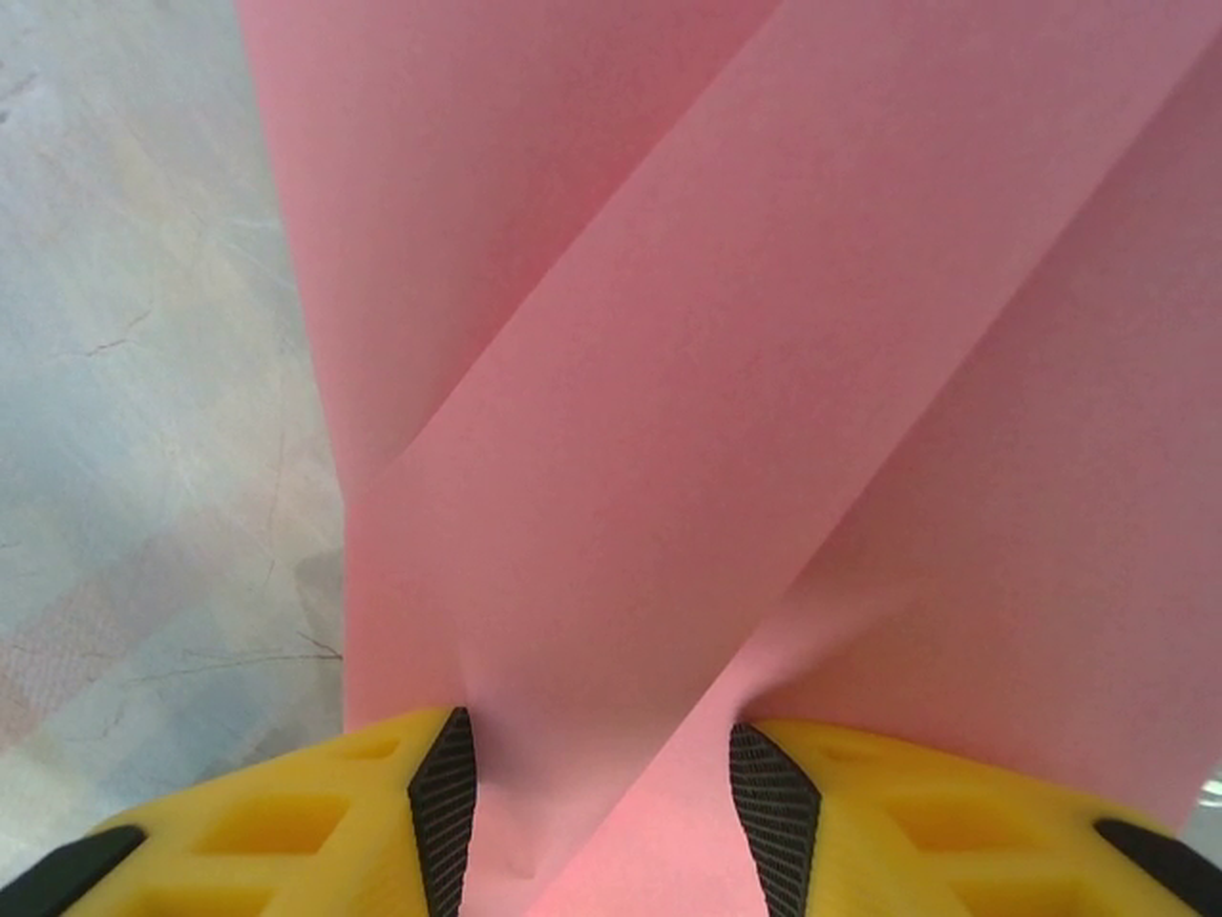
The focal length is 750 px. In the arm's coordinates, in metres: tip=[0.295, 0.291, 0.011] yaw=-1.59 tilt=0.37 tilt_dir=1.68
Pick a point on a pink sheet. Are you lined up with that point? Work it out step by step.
Pink sheet: pixel (795, 323)
Spot straight below the gripper: (613, 744)
Gap right in the image ≈ 0.016 m
Gap up in the image ≈ 0.056 m
Image right, in the arm's axes = (cos(yaw), sin(yaw)) = (cos(-1.59), sin(-1.59)) = (-0.019, -1.000)
Image up, in the arm's axes = (-sin(yaw), cos(yaw)) = (1.000, -0.019)
Move = gap right × image right + gap up × image up = 0.016 × (-0.019, -1.000) + 0.056 × (1.000, -0.019) = (0.056, -0.017) m
New position = tip + move = (0.295, 0.291) + (0.056, -0.017) = (0.351, 0.274) m
Length of the move = √(0.056² + (-0.017)²) = 0.059 m
Lined up (within 0.02 m)? 0.059 ≥ 0.02, so no
